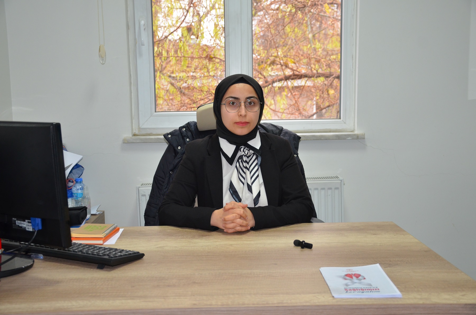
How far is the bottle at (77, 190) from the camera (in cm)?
248.0
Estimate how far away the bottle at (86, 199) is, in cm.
243.0
